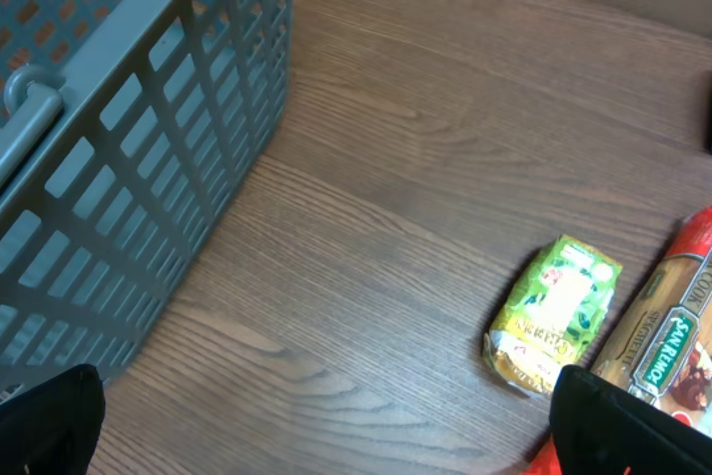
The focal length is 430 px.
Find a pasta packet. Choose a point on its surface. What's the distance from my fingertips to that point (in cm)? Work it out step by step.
Where the fingertips would meet: at (315, 390), depth ≈ 9.5 cm
Pasta packet: at (545, 329), depth ≈ 34.7 cm
Ahead = object depth - fingertip depth = 34.7 - 9.5 = 25.2 cm
Right of the fingertips ≈ 18.5 cm
Down from the fingertips ≈ 4.0 cm
Total distance = sqrt(ahead^2 + right^2 + down^2) = sqrt(25.2^2 + 18.5^2 + 4.0^2) = 31.5 cm
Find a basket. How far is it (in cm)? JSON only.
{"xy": [52, 232], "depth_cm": 18.8}
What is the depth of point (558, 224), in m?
0.42
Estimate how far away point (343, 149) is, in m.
0.45
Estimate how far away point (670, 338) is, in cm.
33.4
